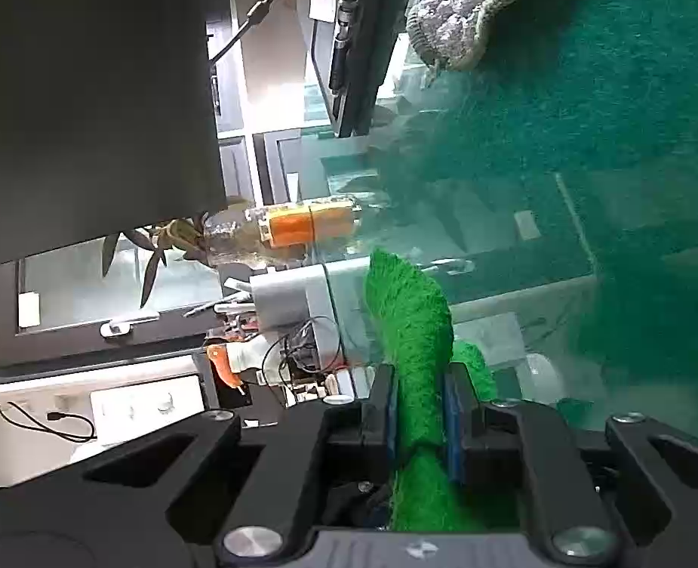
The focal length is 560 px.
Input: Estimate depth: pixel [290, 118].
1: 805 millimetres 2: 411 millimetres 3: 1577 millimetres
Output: 3
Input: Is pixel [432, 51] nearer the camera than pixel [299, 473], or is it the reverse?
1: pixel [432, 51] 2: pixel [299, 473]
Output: 2
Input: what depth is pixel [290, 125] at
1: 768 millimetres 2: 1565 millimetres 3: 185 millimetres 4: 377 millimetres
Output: 2
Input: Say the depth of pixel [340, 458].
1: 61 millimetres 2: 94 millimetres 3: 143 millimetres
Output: 2
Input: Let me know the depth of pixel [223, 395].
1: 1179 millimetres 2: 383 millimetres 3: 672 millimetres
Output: 1
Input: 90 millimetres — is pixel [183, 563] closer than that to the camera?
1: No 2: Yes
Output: 2
